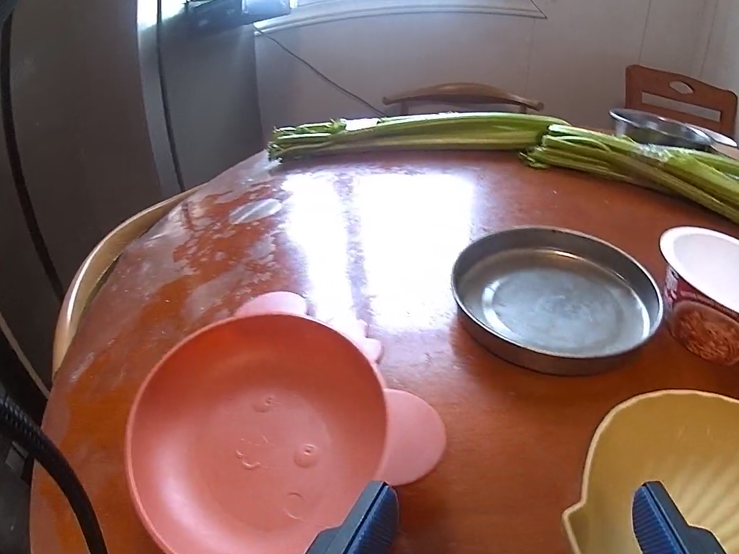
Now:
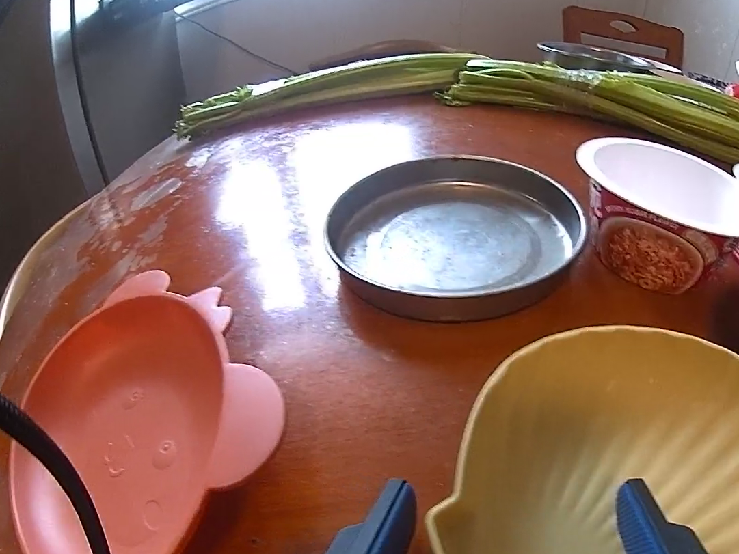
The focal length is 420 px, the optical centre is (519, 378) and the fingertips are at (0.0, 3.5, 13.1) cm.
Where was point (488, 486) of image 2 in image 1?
[597, 500]
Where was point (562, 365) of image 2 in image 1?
[649, 417]
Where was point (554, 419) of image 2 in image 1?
[642, 456]
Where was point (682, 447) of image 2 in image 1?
[728, 482]
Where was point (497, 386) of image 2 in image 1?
[606, 429]
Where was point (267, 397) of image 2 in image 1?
[430, 420]
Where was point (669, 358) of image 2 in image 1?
[723, 417]
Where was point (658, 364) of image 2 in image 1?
[715, 420]
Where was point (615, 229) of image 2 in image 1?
[686, 310]
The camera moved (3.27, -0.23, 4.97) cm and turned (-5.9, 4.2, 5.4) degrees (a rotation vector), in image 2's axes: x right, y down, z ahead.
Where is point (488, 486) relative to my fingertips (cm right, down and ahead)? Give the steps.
Same point in image 1: (597, 500)
Lens distortion: small
Corrected for the turn = (597, 500) rotated by (5.9, -4.2, -5.4) degrees = (573, 447)
Shift in x = 573 - 488 = 85 px
Pixels from centre = 573 - 519 = 54 px
Depth = (focal length * move right - pixels from centre * move ahead) / shift = (420 * 3.27 - 54 * 4.97) / 85 = (1373.4 - 268.38) / 85 = 1105.02 / 85 = 13.0 cm
Right of the camera = (x - centre x) * depth / focal length = (488 - 519) * 13.0 / 420 = -1.0 cm
Down from the camera = (y - centre y) * depth / focal length = (486 - 378) * 13.0 / 420 = 3.3 cm
Offset = (right, down, depth) - fingertips = (-1.0, 3.3, 13.0) - (0.0, 3.5, 13.1) = (-1.0, -0.2, -0.1) cm
Would closing now pinch that exact spot? yes
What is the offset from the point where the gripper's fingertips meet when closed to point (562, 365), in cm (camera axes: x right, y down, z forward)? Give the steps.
Same point in image 1: (649, 417)
Lens distortion: too large to triangulate
Estimated depth ≈ 14.5 cm
Right of the camera = (x - centre x) * depth / focal length = (562 - 519) * 14.5 / 420 = 1.5 cm
Down from the camera = (y - centre y) * depth / focal length = (365 - 378) * 14.5 / 420 = -0.4 cm
Offset = (right, down, depth) - fingertips = (1.5, -0.4, 14.5) - (0.0, 3.5, 13.1) = (1.5, -3.9, 1.4) cm
Would closing now pinch that exact spot? no
